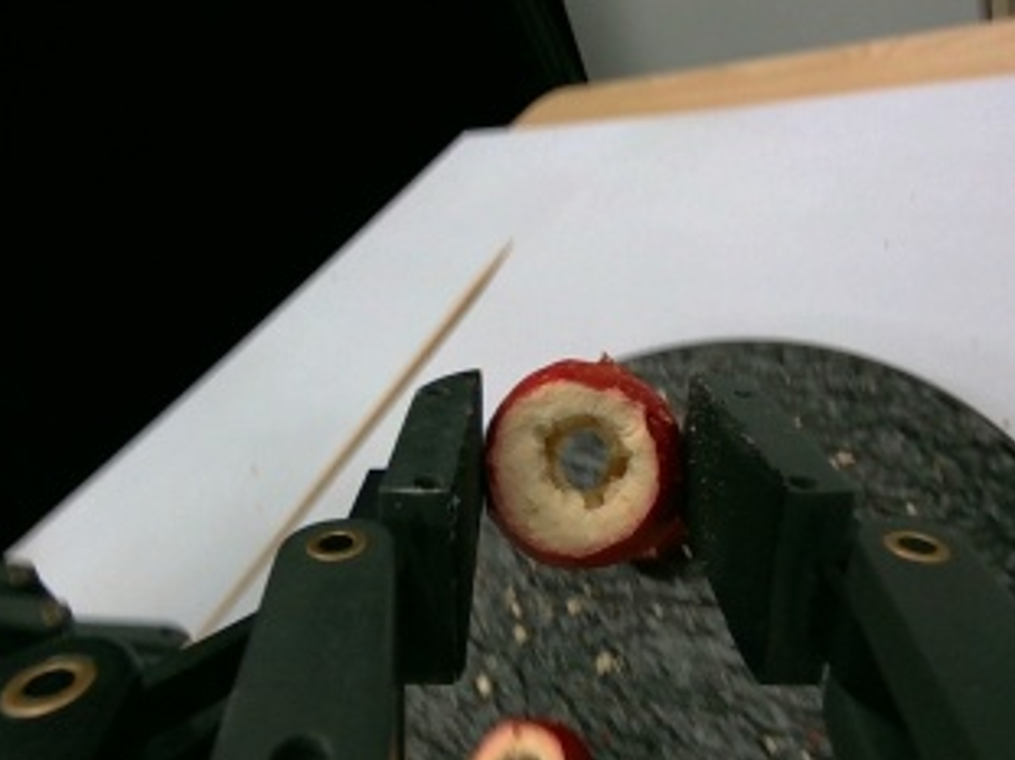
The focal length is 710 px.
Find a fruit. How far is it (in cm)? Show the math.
Location: (582, 513)
Opposite edges: (584, 360), (584, 565)
Apparent span = 565 − 360 = 205 px
Actual span ≈ 2.5 cm
Distance = focal length × actual span ÷ apparent span = 710 × 2.5 ÷ 205 = 8.7 cm
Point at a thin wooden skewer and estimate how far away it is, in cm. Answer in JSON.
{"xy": [474, 291], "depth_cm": 41.1}
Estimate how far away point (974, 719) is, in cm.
4.8
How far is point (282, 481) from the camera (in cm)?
36.7
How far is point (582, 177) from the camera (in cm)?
45.1
